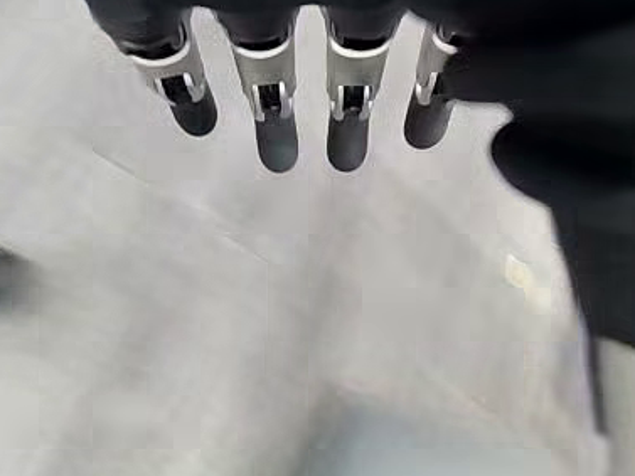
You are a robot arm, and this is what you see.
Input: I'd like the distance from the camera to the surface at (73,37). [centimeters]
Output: The surface at (73,37) has a depth from the camera of 56.0 centimeters.
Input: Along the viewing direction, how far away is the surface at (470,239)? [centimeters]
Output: The estimated depth of the surface at (470,239) from the camera is 84.6 centimeters.
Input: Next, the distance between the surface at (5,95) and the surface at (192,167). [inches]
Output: distance from the surface at (5,95) to the surface at (192,167) is roughly 7.8 inches
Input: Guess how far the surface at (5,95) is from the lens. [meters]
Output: From the viewpoint of this photo, the surface at (5,95) is 0.528 meters away.
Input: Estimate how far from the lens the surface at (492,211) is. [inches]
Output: Seen from the camera, the surface at (492,211) lies at a depth of 34.4 inches.
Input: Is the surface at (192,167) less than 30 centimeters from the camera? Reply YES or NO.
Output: NO
